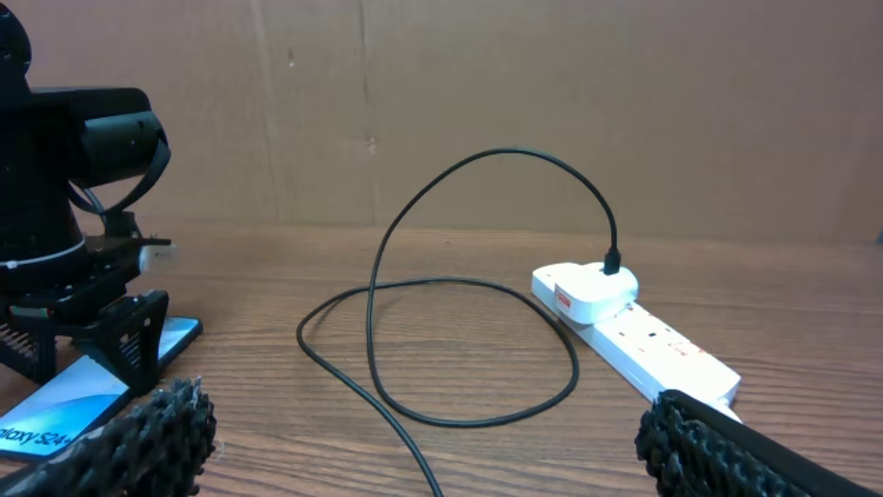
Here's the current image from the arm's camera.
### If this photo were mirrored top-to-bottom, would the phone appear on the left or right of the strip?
left

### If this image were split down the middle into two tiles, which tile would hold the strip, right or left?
right

